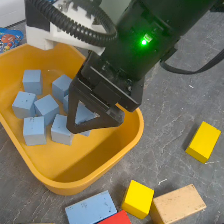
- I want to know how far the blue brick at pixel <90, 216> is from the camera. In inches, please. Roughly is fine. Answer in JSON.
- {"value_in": 10}
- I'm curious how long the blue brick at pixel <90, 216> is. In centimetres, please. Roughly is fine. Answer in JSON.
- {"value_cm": 6}
